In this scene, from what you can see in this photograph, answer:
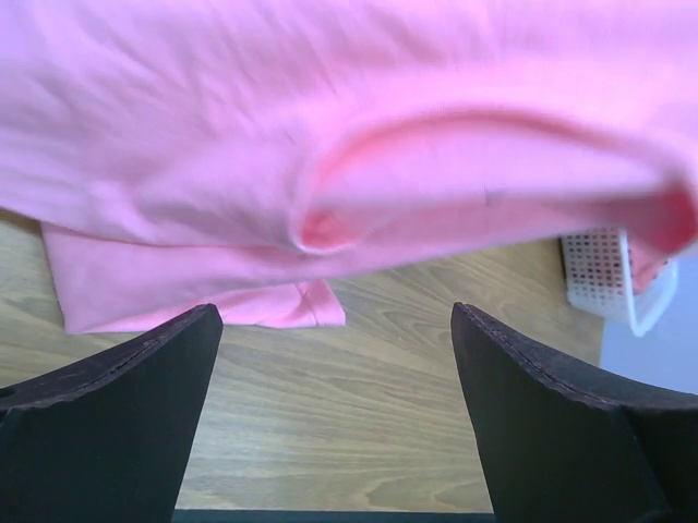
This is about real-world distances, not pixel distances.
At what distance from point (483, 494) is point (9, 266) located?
54.4 centimetres

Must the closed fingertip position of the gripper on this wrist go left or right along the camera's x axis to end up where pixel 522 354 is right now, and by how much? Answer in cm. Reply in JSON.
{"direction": "right", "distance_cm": 4.5}

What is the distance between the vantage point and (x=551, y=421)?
79 millimetres

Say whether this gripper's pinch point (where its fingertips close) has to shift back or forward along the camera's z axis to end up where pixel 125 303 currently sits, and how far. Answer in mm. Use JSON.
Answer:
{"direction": "forward", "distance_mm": 100}

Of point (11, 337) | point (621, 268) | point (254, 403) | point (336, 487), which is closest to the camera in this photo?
point (11, 337)

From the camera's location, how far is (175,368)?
4.50 inches

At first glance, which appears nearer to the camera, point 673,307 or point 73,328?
point 73,328

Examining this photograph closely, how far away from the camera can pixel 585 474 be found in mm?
68

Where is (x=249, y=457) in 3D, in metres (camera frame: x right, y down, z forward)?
(-0.078, 0.145, 0.324)

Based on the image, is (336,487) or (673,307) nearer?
(336,487)

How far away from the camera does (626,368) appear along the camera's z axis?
777mm

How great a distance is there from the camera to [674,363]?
73.3 cm

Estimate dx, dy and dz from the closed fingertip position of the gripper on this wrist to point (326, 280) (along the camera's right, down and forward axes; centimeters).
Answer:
(-1.6, -0.5, 22.3)

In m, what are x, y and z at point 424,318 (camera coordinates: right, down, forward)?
(0.078, 0.055, 0.459)

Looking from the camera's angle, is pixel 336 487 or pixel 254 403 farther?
pixel 336 487

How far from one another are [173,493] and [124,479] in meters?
0.029

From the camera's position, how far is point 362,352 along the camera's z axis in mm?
400

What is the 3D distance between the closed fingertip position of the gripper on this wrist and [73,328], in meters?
0.187

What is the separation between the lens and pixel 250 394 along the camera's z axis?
12.78 inches

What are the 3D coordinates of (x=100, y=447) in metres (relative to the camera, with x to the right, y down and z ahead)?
(-0.049, 0.035, 0.082)

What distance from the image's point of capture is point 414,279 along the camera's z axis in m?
0.449

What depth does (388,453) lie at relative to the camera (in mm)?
422

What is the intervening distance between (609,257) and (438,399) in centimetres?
34.1

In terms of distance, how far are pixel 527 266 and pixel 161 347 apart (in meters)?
0.584

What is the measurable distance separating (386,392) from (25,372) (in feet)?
0.959

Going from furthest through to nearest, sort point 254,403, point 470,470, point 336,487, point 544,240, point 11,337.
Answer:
point 544,240, point 470,470, point 336,487, point 254,403, point 11,337

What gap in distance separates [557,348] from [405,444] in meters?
0.362
